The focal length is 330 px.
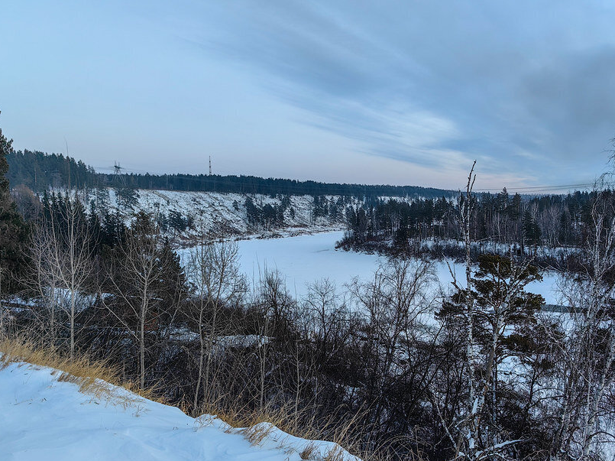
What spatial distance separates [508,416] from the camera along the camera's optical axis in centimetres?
1183

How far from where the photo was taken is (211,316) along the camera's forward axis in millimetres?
19526

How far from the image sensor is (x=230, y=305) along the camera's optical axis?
753 inches

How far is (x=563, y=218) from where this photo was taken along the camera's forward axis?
65736 mm

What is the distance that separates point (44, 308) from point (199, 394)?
9.24 meters

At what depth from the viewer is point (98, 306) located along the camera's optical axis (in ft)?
62.1

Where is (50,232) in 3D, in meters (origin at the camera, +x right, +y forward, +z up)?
(-15.54, 20.67, -0.23)

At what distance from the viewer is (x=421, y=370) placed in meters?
14.8

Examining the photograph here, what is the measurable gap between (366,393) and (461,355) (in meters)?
4.80

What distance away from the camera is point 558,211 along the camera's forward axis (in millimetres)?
64578

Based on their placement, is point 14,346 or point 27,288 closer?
point 14,346

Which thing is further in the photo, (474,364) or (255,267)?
(255,267)

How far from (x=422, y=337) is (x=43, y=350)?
1693 centimetres

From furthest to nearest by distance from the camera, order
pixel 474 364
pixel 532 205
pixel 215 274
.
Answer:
1. pixel 532 205
2. pixel 215 274
3. pixel 474 364

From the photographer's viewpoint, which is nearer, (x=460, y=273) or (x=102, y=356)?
(x=102, y=356)

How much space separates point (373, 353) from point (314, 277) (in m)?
25.5

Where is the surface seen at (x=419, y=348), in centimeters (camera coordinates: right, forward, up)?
(543, 1532, -570)

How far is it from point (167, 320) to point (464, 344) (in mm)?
16623

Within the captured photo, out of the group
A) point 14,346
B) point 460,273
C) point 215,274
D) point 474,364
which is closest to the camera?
point 14,346

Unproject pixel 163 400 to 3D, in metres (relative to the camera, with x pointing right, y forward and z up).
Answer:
(-2.96, 6.71, -3.52)

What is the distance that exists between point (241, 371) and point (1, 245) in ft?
42.5

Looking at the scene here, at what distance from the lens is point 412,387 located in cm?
1453

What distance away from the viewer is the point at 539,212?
70.9 meters
